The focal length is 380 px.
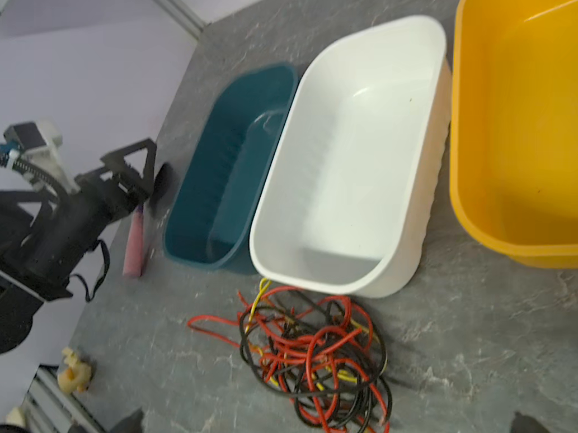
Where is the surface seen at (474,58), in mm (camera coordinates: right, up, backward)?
(154, 122, -299)

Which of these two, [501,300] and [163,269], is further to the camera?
[163,269]

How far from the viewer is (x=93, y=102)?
78.5cm

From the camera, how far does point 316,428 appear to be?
1.045ft

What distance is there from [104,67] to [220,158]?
42.4 centimetres

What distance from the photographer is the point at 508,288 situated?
25.7 cm

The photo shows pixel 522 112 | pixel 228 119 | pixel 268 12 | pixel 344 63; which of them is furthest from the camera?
pixel 268 12

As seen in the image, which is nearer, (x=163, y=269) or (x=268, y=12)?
(x=163, y=269)

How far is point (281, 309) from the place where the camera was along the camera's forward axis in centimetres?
38.5

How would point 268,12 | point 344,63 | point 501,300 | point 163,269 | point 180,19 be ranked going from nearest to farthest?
1. point 501,300
2. point 344,63
3. point 163,269
4. point 268,12
5. point 180,19

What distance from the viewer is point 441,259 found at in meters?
0.299

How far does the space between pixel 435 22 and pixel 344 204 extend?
17.4 centimetres

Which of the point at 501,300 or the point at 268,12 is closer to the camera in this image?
the point at 501,300

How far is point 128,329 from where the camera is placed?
589mm

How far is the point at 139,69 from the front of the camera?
33.01 inches

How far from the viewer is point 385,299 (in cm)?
32.0

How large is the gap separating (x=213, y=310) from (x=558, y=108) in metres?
0.406

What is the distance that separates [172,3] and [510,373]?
90.6 cm

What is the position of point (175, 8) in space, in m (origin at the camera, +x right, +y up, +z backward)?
(-0.242, 0.425, -0.862)

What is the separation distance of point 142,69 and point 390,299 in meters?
0.750

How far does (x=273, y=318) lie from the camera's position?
0.383 meters

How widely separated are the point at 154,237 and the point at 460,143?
1.715 feet

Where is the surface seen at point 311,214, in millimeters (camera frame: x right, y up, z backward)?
(28, 1, -411)
